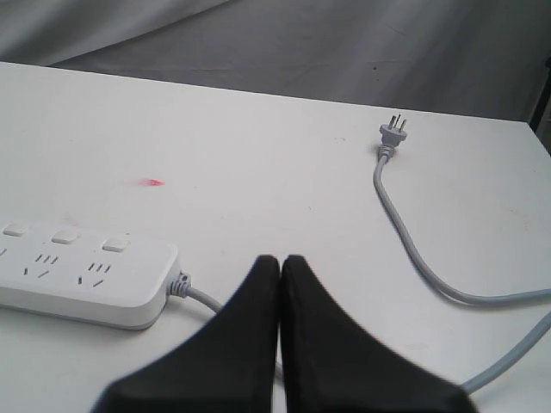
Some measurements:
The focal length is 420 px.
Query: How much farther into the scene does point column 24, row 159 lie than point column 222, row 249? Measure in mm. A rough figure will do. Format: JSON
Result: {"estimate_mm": 104}
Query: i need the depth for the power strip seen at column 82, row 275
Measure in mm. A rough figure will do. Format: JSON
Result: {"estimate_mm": 300}
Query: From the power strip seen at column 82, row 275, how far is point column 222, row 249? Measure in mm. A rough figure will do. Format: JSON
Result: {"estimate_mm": 119}
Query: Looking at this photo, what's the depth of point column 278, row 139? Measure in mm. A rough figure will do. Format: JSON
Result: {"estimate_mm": 558}
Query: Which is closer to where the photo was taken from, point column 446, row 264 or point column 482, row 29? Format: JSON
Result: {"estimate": "point column 446, row 264"}
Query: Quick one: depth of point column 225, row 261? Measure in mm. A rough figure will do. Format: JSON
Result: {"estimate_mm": 367}
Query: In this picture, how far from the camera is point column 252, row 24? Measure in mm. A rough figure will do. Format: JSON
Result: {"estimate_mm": 1130}
